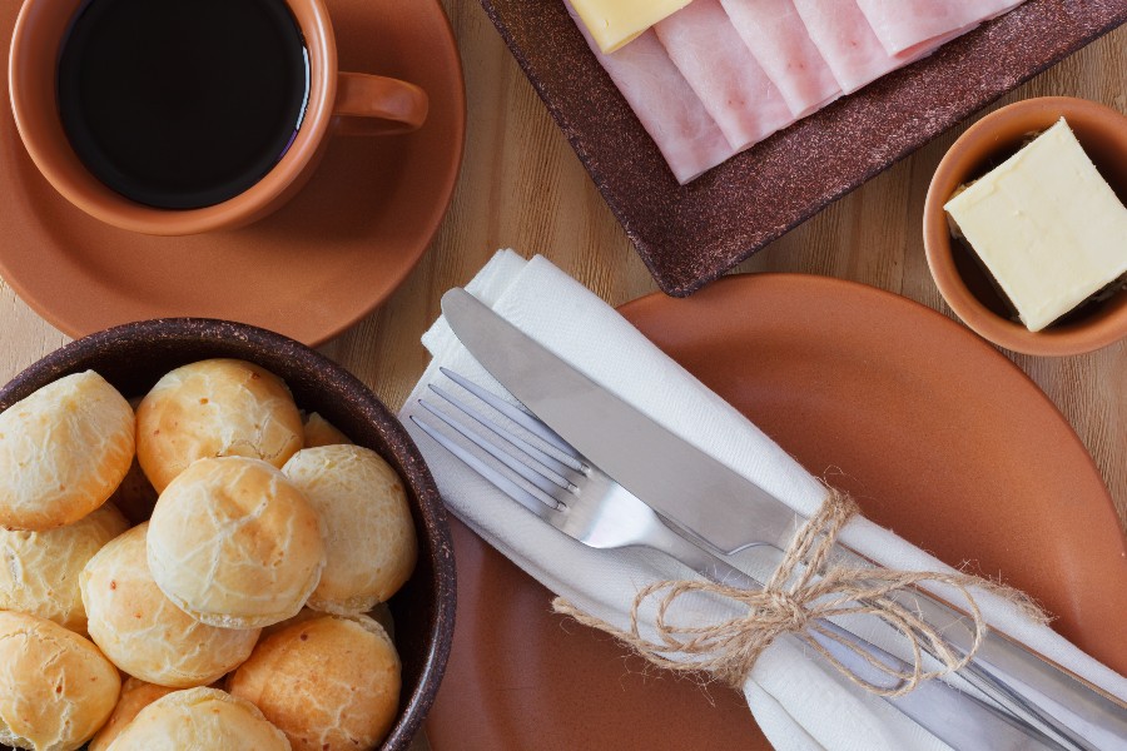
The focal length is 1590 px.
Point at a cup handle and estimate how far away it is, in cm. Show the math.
Location: (377, 105)
Edges: (333, 104), (427, 108)
Size in the image = sqrt((427 - 333)**2 + (108 - 104)**2) = 94 px
Real size ~ 2.7 cm
Depth = focal length * real size / size in the image = 1590 * 2.7 / 94 = 45.7 cm
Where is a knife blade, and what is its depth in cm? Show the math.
Location: (622, 436)
Edges: (442, 308), (783, 546)
Size in the image = sqrt((783 - 442)**2 + (546 - 308)**2) = 416 px
Real size ~ 12.4 cm
Depth = focal length * real size / size in the image = 1590 * 12.4 / 416 = 47.4 cm
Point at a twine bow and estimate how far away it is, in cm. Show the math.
Location: (804, 613)
Edges: (556, 610), (1033, 602)
Size in the image = sqrt((1033 - 556)**2 + (610 - 602)**2) = 477 px
Real size ~ 13.7 cm
Depth = focal length * real size / size in the image = 1590 * 13.7 / 477 = 45.7 cm
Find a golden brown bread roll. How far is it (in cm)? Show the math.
Location: (153, 622)
Edges: (87, 566), (219, 677)
Size in the image = sqrt((219 - 87)**2 + (677 - 566)**2) = 172 px
Real size ~ 4.4 cm
Depth = focal length * real size / size in the image = 1590 * 4.4 / 172 = 40.7 cm
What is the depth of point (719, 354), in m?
0.493
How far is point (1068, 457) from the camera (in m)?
0.474
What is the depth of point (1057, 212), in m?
0.466
